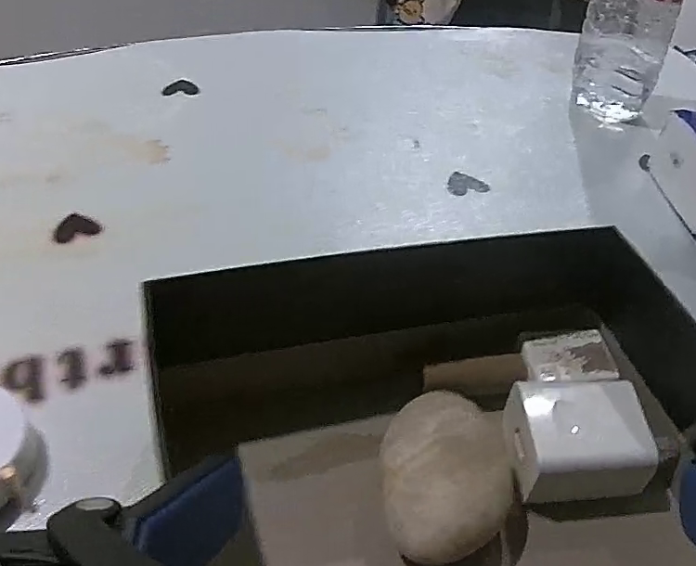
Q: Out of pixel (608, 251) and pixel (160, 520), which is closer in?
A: Pixel (160, 520)
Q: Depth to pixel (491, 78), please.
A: 543 mm
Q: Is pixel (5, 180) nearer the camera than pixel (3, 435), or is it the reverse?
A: Pixel (3, 435)
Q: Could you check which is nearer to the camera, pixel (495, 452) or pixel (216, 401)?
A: Pixel (495, 452)
